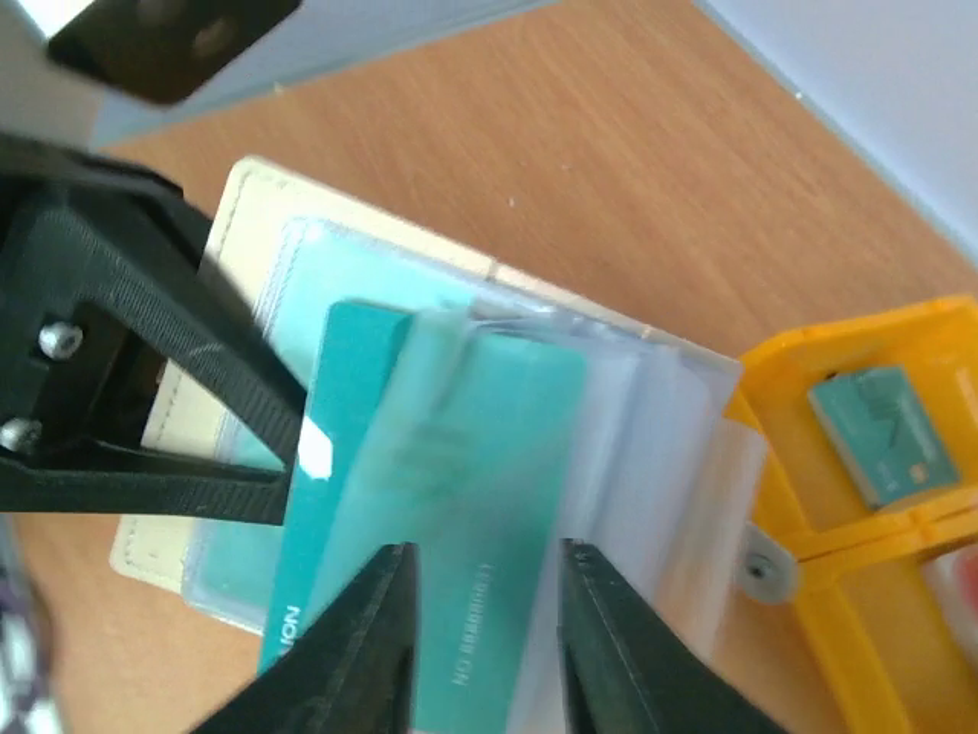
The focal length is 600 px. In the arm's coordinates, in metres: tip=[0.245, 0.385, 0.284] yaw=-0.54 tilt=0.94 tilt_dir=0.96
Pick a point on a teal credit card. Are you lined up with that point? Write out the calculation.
Teal credit card: pixel (871, 413)
Going straight down, the gripper lands at: (475, 596)
Offset right in the picture: about 0.283 m
Offset up in the picture: about 0.145 m
Picture right, in the arm's axes = (cos(yaw), sin(yaw)) = (cos(-0.54), sin(-0.54)) = (0.858, -0.514)
Picture up, in the arm's axes = (-sin(yaw), cos(yaw)) = (0.514, 0.858)
Move = offset right * picture right + offset up * picture up = 0.283 * (0.858, -0.514) + 0.145 * (0.514, 0.858) = (0.317, -0.021) m
Target = tip + move = (0.245, 0.385) + (0.317, -0.021) = (0.562, 0.364) m
Distance to move = sqrt(0.317^2 + (-0.021)^2) = 0.318 m
Lined up (within 0.02 m)? 0.318 >= 0.02, so no
